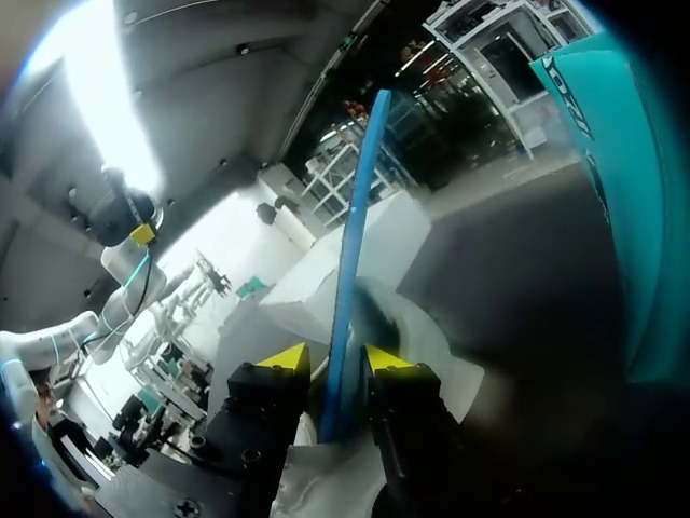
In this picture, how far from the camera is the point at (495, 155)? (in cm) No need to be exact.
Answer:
243 centimeters
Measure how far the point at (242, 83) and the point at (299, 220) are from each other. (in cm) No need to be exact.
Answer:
328 centimeters
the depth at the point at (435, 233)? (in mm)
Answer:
397 millimeters
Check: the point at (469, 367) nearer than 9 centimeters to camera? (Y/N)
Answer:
N
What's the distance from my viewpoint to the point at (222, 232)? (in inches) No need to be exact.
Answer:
170 inches
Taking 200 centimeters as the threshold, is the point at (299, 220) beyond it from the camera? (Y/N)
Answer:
Y
